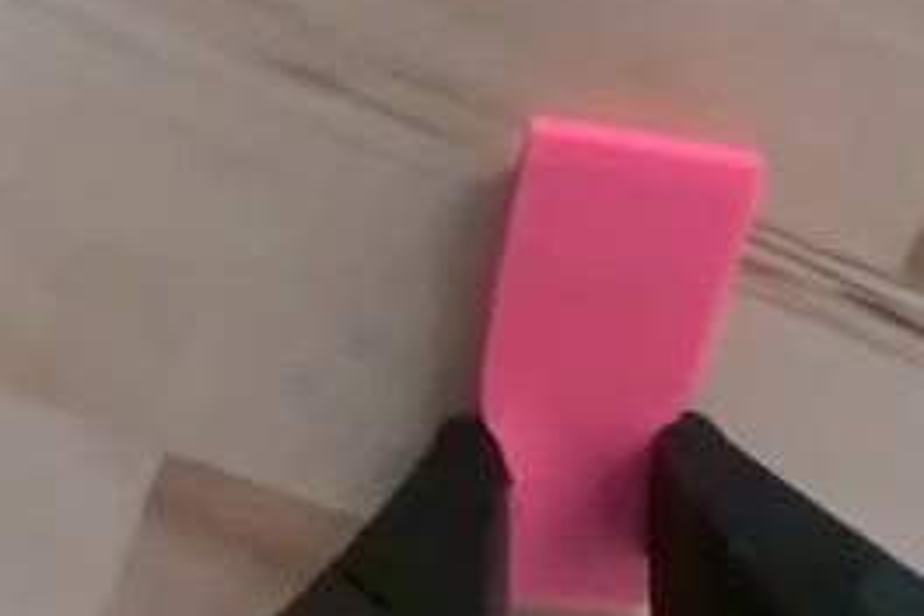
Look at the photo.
1. The small pink-red eraser less wide than 3 centimetres?
yes
2. How much distance separates the camera from the small pink-red eraser?
9.5 centimetres
